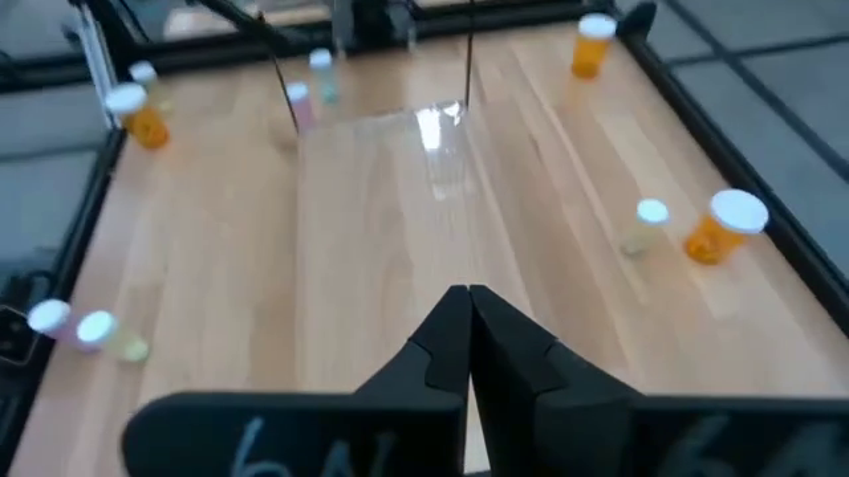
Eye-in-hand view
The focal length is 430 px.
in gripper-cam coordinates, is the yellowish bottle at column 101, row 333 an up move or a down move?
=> Down
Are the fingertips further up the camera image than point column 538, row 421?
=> Yes
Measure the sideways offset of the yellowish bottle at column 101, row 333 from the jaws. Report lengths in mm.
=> Left 270 mm
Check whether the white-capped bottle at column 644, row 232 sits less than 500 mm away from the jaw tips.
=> Yes
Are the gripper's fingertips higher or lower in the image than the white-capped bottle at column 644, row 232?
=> Lower
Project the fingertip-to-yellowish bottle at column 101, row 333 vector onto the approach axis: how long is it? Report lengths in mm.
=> 200 mm
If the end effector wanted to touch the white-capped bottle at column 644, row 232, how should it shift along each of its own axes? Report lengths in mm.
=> Right 196 mm, down 80 mm and forward 284 mm
